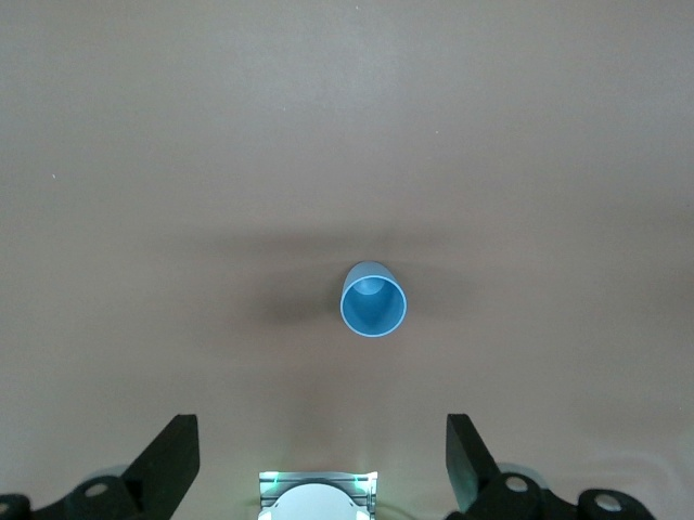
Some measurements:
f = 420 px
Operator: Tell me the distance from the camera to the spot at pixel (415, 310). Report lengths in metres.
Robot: Approx. 0.618m.
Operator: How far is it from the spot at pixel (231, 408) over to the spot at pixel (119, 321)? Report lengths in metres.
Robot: Approx. 0.214m.
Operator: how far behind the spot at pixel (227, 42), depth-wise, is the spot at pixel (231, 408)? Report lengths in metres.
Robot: Approx. 0.161m.
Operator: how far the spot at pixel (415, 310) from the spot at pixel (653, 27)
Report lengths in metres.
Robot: Approx. 0.462m.
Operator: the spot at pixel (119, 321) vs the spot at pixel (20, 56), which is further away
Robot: The spot at pixel (119, 321).
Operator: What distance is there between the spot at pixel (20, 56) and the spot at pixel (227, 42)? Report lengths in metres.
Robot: Approx. 0.245m.
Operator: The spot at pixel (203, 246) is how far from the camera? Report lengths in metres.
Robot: Approx. 0.575m.
